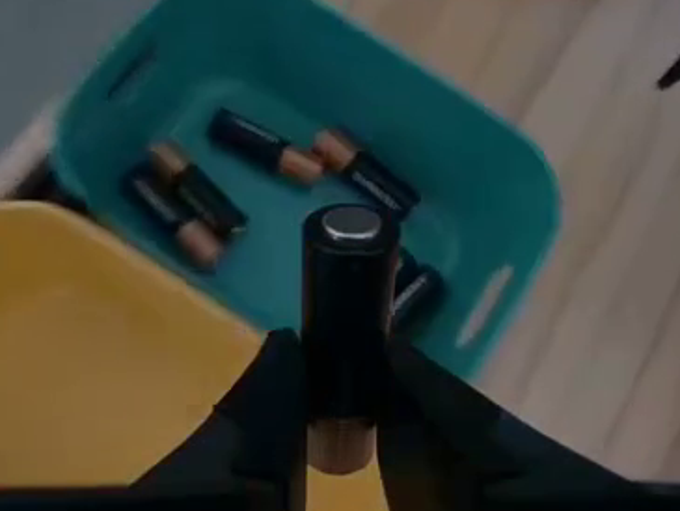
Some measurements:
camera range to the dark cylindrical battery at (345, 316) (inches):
3.4
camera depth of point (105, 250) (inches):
6.8
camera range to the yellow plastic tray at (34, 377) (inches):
8.0
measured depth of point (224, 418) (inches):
2.8
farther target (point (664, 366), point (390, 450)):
point (664, 366)
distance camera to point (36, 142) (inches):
8.5
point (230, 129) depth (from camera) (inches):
9.3
